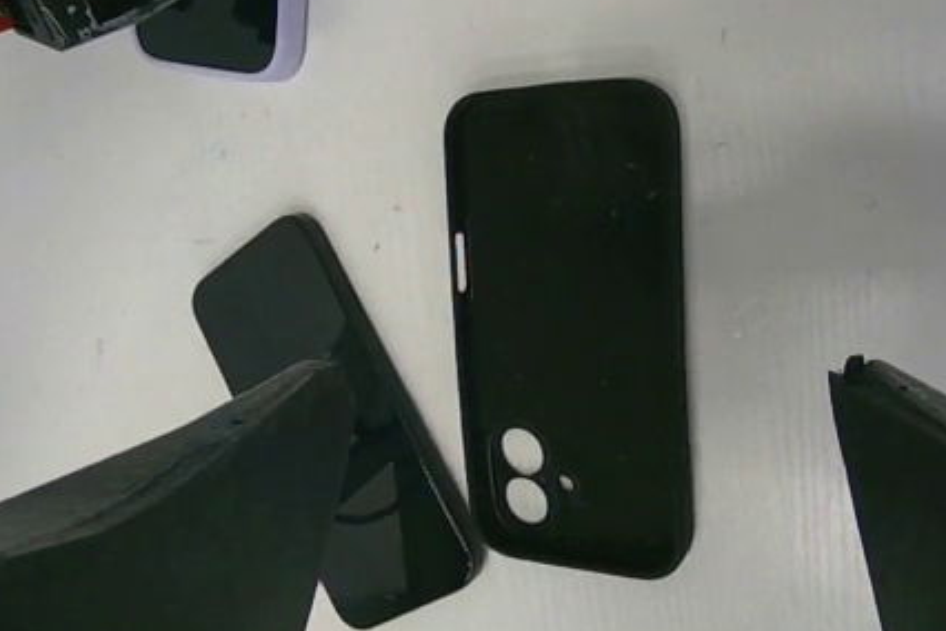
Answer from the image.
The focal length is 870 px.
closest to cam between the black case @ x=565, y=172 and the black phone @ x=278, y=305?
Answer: the black case
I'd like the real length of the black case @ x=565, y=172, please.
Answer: about 15.1 cm
